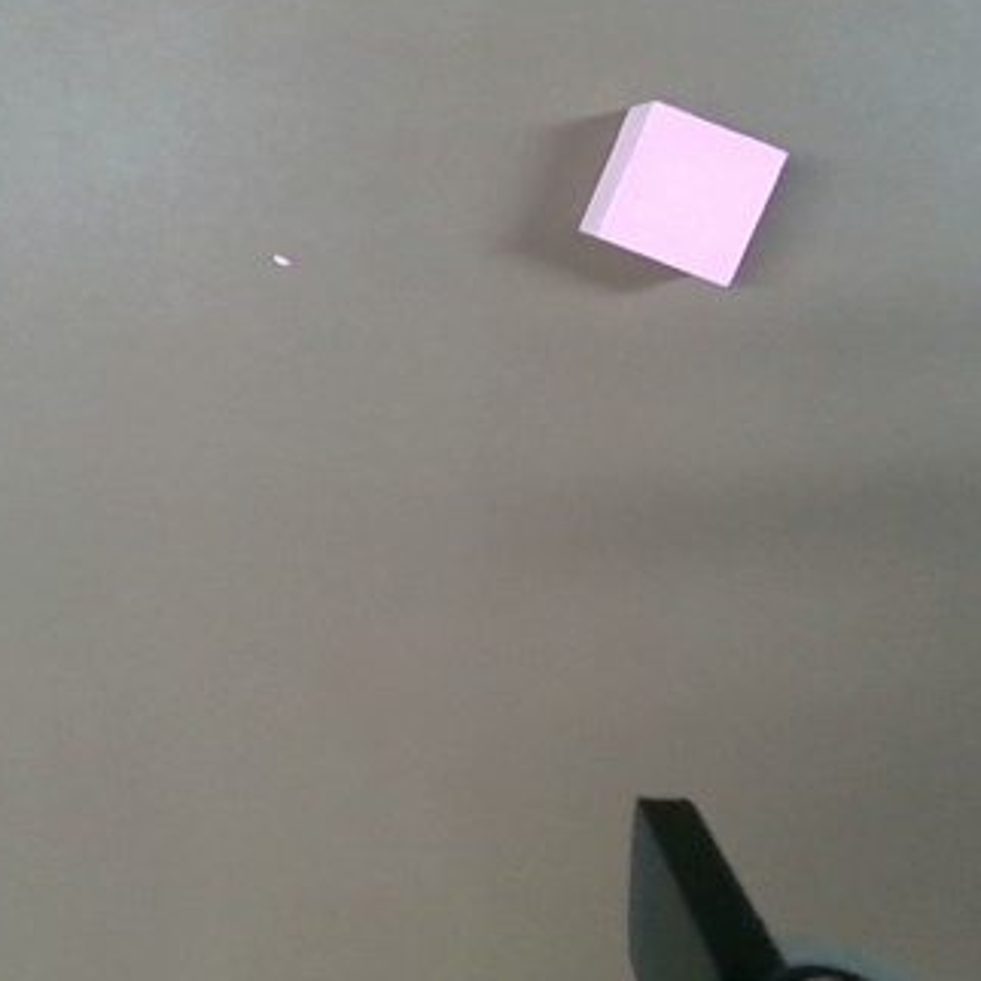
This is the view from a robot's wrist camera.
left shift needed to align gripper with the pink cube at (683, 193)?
No
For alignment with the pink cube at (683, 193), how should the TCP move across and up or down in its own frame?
Right: 143 mm, up: 123 mm
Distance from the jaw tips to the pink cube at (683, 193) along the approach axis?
333 mm
